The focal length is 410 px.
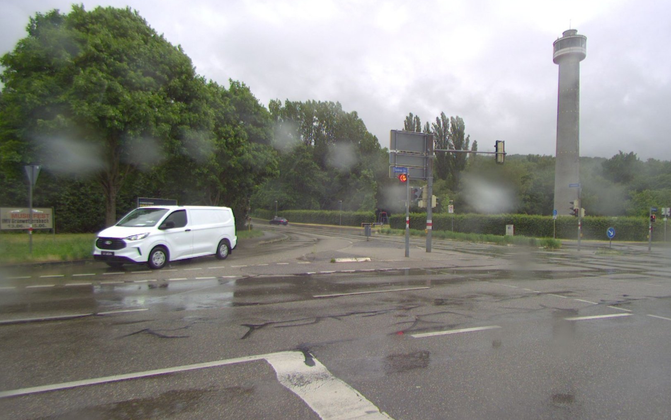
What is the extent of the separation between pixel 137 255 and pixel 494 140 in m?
19.4

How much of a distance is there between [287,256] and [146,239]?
4678mm

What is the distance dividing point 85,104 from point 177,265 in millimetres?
9448

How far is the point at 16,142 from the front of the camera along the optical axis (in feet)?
62.5

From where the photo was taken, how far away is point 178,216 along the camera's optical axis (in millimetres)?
13725

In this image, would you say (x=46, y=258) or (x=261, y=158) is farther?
(x=261, y=158)

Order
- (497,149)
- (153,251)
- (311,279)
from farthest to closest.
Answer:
(497,149), (311,279), (153,251)

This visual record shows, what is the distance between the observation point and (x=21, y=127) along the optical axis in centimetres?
1998

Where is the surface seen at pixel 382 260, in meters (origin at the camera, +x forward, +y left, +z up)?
(14.86, -1.74, -1.78)

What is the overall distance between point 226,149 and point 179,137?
22.3 feet

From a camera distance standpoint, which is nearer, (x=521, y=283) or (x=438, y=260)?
(x=521, y=283)

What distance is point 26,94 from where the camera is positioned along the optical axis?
1810cm

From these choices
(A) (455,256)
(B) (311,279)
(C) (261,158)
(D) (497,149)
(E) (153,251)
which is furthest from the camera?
(C) (261,158)

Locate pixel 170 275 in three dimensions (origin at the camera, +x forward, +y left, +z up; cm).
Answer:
(1087, 431, -165)

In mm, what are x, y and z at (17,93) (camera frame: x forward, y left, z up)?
(18582, 13834, 4854)

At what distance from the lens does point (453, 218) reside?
55.6m

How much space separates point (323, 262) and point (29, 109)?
15571 millimetres

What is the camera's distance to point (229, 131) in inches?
1131

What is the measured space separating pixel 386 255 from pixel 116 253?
31.8ft

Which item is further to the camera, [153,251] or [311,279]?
[311,279]

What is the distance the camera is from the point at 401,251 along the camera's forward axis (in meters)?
18.6

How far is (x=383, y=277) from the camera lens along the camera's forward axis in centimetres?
1077

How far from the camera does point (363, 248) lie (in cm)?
1942
